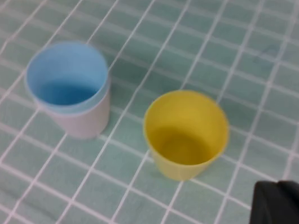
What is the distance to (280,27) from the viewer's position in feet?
1.598

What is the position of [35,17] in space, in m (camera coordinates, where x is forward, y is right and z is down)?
(0.485, -0.162, -0.135)

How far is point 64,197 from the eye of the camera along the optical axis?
361 mm

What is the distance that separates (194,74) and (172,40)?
6.3 centimetres

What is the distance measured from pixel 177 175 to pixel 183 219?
5.1 cm

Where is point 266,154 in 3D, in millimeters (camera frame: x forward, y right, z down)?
(395, 133, 49)

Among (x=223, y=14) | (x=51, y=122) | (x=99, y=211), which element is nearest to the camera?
(x=99, y=211)

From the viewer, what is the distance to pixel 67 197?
1.186 feet

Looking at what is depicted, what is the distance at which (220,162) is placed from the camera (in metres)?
0.388

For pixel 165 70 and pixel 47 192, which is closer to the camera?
pixel 47 192

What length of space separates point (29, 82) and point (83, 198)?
136 millimetres

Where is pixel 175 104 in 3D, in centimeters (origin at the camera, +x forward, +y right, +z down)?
(34.4, 2.6, -0.8)

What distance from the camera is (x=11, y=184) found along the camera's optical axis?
36.6 cm

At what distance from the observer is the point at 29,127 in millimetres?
399

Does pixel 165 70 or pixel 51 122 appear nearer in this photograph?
pixel 51 122

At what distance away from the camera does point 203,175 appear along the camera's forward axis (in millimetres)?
380

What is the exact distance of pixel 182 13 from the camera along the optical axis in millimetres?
497

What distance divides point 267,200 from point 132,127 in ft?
1.015

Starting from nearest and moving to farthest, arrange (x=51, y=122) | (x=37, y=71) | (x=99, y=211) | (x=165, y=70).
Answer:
(x=37, y=71)
(x=99, y=211)
(x=51, y=122)
(x=165, y=70)

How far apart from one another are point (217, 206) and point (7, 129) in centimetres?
25.4

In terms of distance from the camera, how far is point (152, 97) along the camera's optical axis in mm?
426

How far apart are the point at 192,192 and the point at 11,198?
0.193 m
